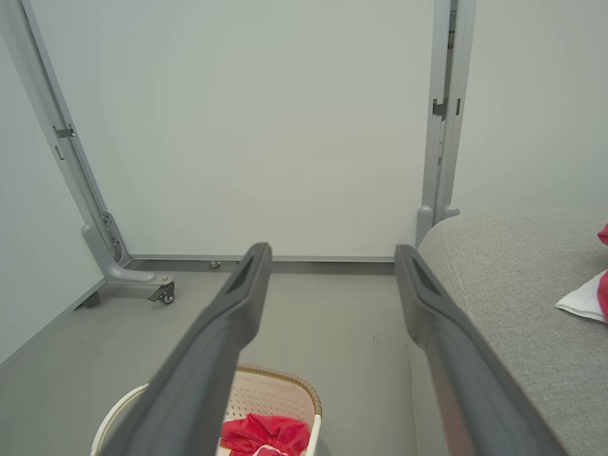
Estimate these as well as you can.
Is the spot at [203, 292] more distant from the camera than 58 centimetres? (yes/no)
yes
